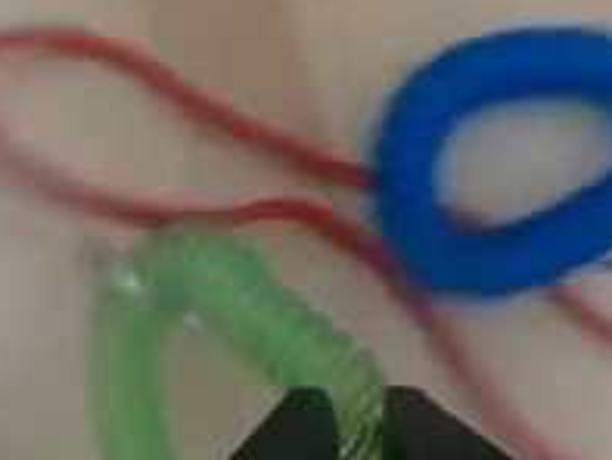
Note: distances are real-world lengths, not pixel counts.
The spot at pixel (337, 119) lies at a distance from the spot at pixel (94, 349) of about 52 millimetres.
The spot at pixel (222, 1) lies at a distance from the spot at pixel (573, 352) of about 80 millimetres.
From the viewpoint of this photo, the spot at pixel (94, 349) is 147 millimetres away.
